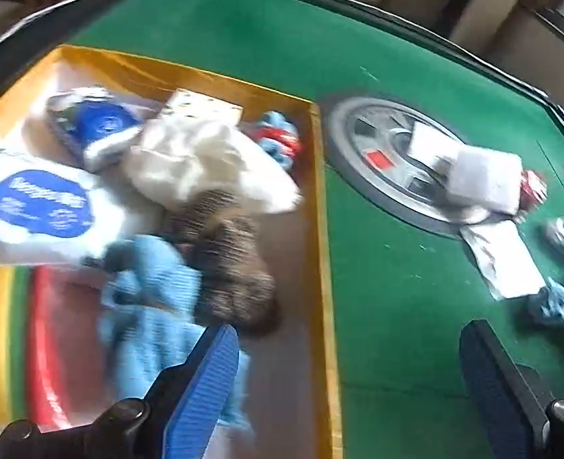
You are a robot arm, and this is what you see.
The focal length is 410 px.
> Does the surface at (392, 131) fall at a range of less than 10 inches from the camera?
nope
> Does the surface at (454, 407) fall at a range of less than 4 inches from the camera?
nope
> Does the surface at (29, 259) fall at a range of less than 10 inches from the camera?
yep
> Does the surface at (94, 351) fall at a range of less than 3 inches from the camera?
nope
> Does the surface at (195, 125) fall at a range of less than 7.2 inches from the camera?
nope
